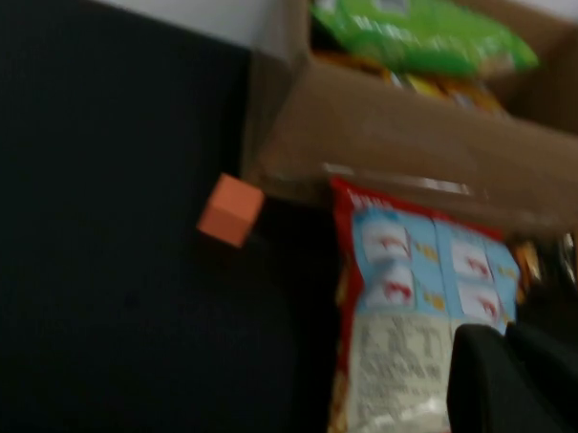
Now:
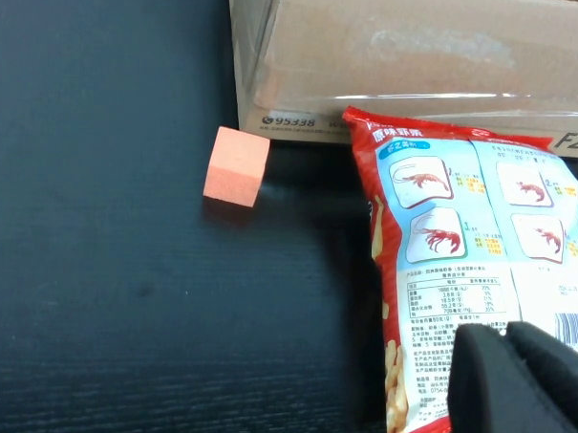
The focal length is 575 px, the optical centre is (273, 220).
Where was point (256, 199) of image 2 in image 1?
[242, 239]
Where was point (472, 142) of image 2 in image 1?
[433, 221]
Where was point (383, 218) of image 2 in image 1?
[350, 269]
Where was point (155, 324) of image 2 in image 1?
[140, 328]
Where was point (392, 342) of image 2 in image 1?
[341, 373]
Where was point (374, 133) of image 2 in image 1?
[354, 200]
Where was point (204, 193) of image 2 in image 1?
[198, 227]
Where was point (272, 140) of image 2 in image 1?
[266, 196]
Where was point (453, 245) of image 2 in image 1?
[405, 298]
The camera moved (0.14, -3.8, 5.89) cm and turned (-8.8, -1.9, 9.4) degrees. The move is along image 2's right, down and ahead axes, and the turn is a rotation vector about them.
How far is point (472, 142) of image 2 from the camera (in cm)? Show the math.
Match in image 1: (433, 221)
Lens distortion: small
Corrected for the turn = (433, 221) rotated by (8.8, 1.9, -9.4) degrees = (447, 103)
Shift in y = 103 - 142 = -39 px
Pixels from centre = 103 - 220 = -117 px
Depth = (focal length * move down - pixels from centre * move ahead) / shift = (575 * (-3.8) - (-117) * 5.89) / (-39) = (-2185 - (-689.13)) / (-39) = -1495.87 / (-39) = 38.4 cm
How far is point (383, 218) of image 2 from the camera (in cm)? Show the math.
Match in image 1: (350, 269)
Lens distortion: small
Corrected for the turn = (350, 269) rotated by (8.8, 1.9, -9.4) degrees = (369, 166)
Shift in y = 166 - 218 = -52 px
Pixels from centre = 166 - 220 = -54 px
Depth = (focal length * move down - pixels from centre * move ahead) / shift = (575 * (-3.8) - (-54) * 5.89) / (-52) = (-2185 - (-318.06)) / (-52) = -1866.94 / (-52) = 35.9 cm
